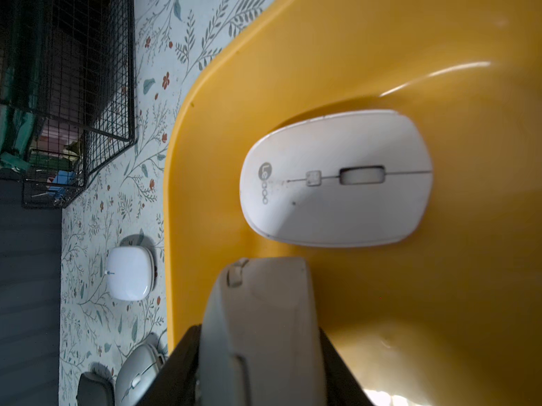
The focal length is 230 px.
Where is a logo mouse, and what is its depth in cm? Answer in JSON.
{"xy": [335, 181], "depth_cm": 10.1}
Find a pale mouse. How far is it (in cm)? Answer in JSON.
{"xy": [265, 319], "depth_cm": 7.1}
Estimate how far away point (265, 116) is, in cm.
12.6
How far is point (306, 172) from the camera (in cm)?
10.7
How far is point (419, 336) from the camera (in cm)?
9.9
